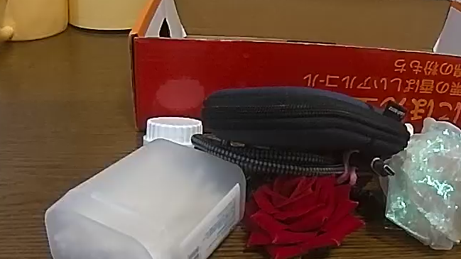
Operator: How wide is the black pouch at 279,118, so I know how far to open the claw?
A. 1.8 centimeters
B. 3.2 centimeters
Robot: B
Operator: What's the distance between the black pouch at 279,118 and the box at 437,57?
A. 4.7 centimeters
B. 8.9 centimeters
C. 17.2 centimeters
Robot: C
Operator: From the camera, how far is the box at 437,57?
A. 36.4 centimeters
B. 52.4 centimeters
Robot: A
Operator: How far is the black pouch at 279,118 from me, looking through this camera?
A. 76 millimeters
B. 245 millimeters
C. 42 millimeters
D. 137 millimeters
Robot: B
